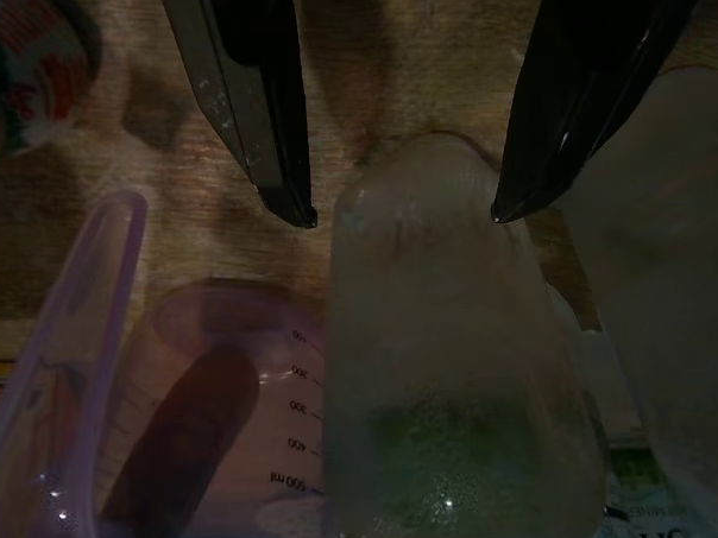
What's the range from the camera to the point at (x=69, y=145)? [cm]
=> About 14.4 centimetres from the camera.
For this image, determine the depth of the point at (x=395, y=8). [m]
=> I'd say 0.112 metres.
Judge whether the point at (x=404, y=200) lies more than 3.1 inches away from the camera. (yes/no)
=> yes
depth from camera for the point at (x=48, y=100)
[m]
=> Looks like 0.114 metres.
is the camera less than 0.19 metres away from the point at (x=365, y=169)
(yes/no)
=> yes
